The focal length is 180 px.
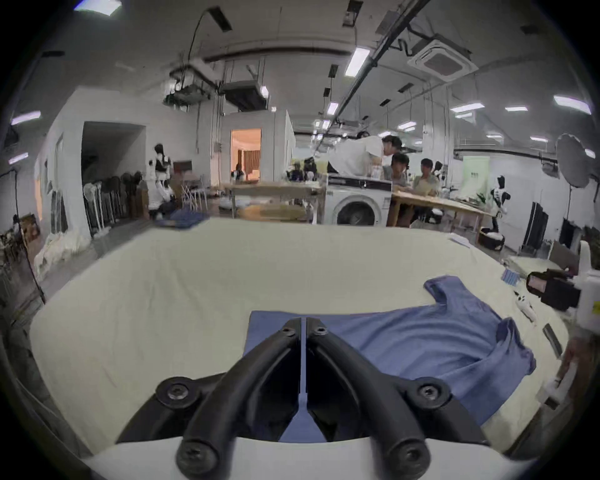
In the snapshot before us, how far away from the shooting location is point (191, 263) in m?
0.488

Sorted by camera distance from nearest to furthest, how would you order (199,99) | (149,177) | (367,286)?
1. (367,286)
2. (149,177)
3. (199,99)

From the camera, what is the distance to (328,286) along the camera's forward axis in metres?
0.447

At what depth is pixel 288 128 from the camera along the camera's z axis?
594.4cm

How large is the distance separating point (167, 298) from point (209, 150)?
593.0 centimetres

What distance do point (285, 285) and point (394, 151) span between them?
6.290 ft

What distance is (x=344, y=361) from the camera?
6.7cm

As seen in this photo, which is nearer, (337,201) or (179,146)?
(337,201)

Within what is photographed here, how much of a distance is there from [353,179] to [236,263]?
3.808ft

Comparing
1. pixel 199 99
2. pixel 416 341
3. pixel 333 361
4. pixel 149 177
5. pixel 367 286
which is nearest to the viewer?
pixel 333 361

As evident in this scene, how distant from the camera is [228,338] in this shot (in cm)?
27.1

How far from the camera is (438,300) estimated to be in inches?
14.38

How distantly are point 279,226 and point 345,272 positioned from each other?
49.2 cm

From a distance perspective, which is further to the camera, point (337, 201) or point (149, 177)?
point (149, 177)

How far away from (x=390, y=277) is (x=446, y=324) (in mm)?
224

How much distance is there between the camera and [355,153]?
1.704m

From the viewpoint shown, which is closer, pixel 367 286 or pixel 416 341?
pixel 416 341

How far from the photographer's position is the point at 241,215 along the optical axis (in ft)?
5.382

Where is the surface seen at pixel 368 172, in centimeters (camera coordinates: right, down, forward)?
(66.3, -65.8, 155.4)

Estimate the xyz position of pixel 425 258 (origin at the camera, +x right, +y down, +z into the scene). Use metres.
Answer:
(0.514, 0.075, 0.612)

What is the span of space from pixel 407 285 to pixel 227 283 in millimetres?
500

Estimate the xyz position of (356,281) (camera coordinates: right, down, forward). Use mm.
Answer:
(155, 113, 467)

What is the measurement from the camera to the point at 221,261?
521 millimetres
